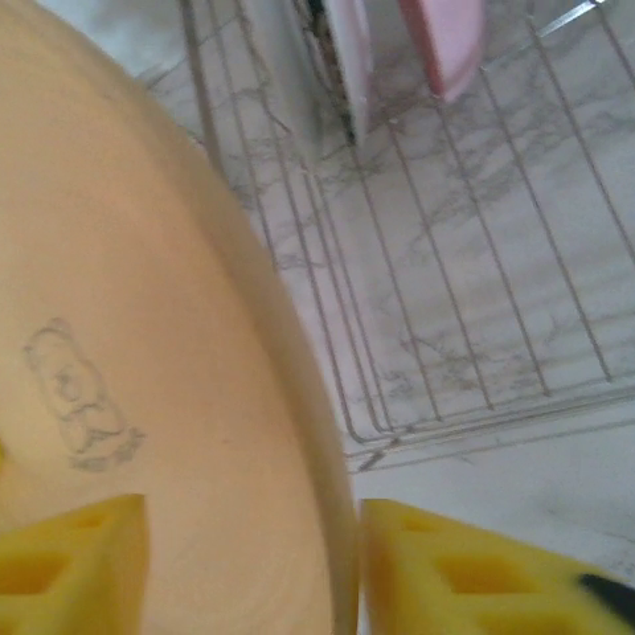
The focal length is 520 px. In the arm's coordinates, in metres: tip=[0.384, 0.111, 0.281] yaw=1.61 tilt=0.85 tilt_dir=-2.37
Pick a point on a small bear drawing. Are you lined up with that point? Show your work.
Small bear drawing: pixel (72, 384)
Going straight down, the gripper lands at: (533, 444)
Gap right in the image ≈ -0.072 m
Gap up in the image ≈ 0.028 m
Image right, in the arm's axes = (cos(yaw), sin(yaw)) = (cos(1.61), sin(1.61)) = (-0.039, 0.999)
Image up, in the arm's axes = (-sin(yaw), cos(yaw)) = (-0.999, -0.039)
Move = gap right × image right + gap up × image up = -0.072 × (-0.039, 0.999) + 0.028 × (-0.999, -0.039) = (-0.025, -0.073) m
New position = tip + move = (0.384, 0.111) + (-0.025, -0.073) = (0.359, 0.038) m
Distance to move = √((-0.025)² + (-0.073)²) = 0.077 m
Lined up (within 0.02 m)? 0.077 ≥ 0.02, so no
